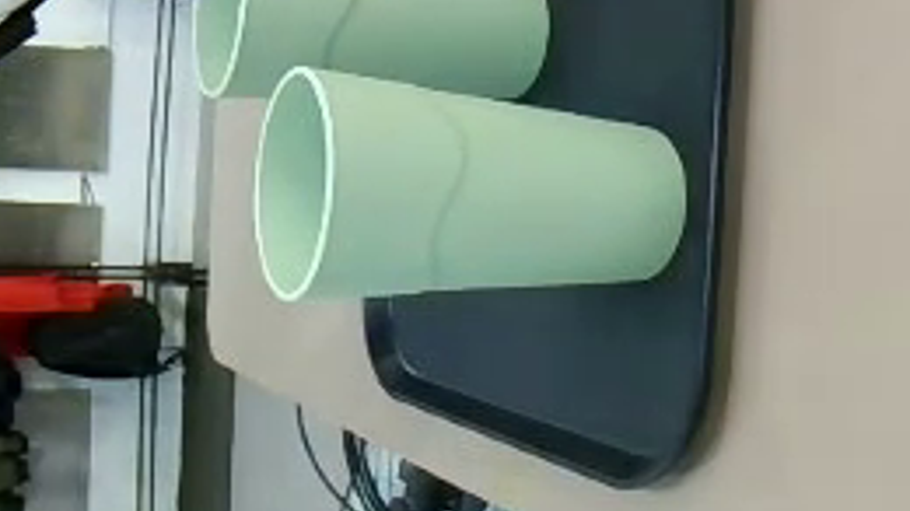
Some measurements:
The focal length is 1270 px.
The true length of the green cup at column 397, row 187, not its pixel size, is 6.8 inches.
